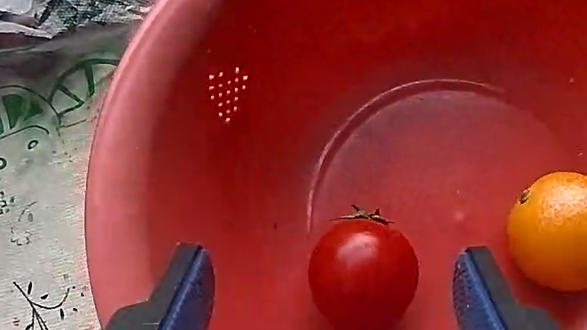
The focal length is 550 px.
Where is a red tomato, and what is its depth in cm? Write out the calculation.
Pixel: (360, 263)
Edge pixels: (326, 318), (399, 231)
Size in pixels = √((399 - 326)² + (318 - 231)²) = 114 px
True size ≈ 3.1 cm
Depth = focal length · true size / size in pixels = 550 · 3.1 / 114 = 15.0 cm
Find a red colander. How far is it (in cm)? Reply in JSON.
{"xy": [400, 42], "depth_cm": 18.1}
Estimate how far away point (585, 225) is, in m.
0.14
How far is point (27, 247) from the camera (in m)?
0.17
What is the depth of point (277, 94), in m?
0.17
